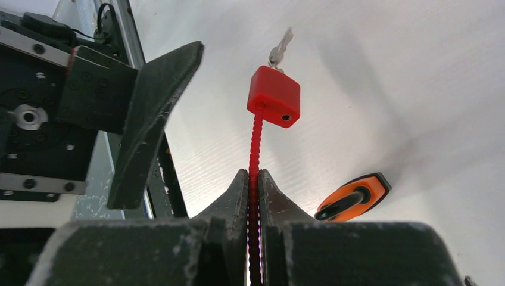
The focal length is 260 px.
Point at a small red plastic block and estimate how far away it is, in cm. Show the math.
Position in the image: (274, 90)
Opposite edges: (251, 85), (300, 109)
Apparent size = √((300 - 251)² + (109 - 85)²) = 55 px
Actual size ≈ 3.5 cm
Distance = focal length × actual size / apparent size = 260 × 3.5 / 55 = 16.5 cm
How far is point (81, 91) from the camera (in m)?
0.161
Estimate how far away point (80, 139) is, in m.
0.172
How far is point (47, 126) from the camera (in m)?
0.159
